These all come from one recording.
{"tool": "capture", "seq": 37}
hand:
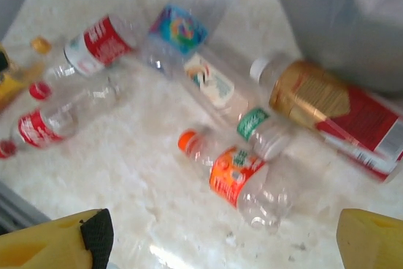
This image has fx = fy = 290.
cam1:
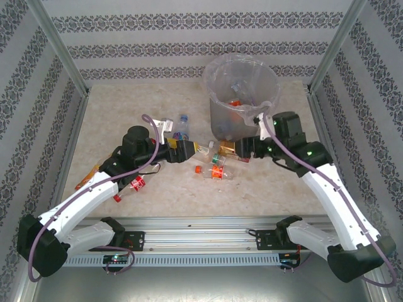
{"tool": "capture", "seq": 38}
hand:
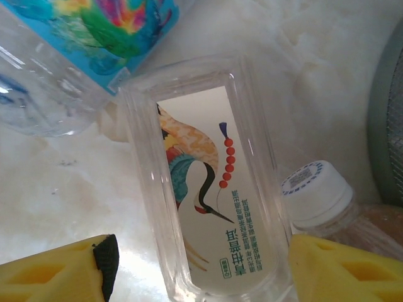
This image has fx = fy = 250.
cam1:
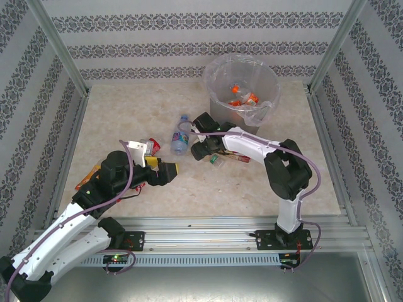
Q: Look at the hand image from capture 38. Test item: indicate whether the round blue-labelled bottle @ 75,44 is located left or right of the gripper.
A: left
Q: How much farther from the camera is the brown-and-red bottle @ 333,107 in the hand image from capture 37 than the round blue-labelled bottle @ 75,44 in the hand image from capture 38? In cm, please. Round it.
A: 18cm
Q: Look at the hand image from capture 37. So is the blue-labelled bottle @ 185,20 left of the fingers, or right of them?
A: left
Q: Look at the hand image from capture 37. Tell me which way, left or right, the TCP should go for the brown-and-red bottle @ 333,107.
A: right
